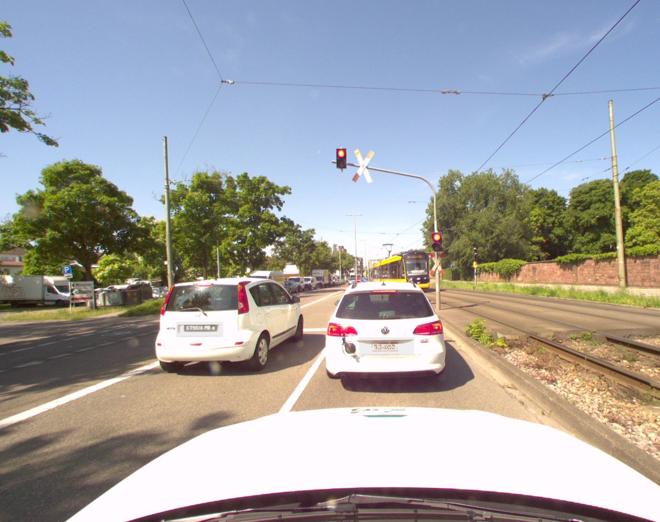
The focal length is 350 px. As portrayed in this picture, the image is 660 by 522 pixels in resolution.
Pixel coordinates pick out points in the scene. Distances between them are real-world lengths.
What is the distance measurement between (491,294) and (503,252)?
3821 cm

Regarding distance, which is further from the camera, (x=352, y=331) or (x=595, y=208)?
(x=595, y=208)

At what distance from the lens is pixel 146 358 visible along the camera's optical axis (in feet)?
24.4

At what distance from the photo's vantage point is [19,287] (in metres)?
38.3

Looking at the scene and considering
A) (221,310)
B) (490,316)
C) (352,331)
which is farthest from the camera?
(490,316)

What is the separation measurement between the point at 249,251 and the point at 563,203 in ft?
231

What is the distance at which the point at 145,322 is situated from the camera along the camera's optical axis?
633 inches

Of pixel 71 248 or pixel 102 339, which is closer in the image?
pixel 102 339

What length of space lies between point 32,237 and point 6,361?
57.2ft

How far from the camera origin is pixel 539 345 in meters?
6.14

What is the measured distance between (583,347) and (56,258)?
3327 centimetres

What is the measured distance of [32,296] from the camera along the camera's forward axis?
125 ft

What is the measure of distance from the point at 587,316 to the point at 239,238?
34265 millimetres

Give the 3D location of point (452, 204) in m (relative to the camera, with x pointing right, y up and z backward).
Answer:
(19.61, 8.72, -53.28)

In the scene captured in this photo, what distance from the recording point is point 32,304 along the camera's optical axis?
129 feet

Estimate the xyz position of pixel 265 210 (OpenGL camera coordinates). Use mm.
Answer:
(-6301, 5090, -37805)

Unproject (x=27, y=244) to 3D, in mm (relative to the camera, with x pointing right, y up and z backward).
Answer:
(-16444, 823, -21796)

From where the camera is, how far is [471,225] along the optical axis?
51.0 m

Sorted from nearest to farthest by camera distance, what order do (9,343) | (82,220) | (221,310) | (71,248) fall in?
(221,310), (9,343), (82,220), (71,248)

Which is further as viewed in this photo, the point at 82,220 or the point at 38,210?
the point at 38,210

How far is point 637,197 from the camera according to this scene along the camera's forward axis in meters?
64.0

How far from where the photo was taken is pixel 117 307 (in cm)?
2783

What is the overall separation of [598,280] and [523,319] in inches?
680
